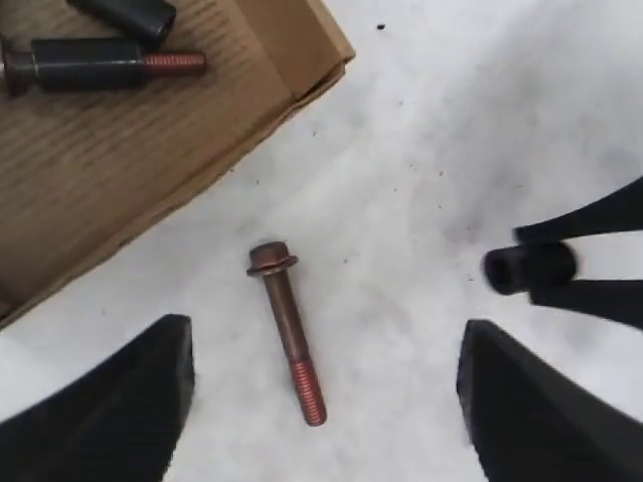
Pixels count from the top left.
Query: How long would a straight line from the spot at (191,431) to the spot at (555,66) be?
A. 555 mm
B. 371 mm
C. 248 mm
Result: C
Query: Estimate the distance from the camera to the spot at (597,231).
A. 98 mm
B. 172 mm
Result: B
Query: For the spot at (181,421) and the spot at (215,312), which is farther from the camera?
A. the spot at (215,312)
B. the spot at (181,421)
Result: A
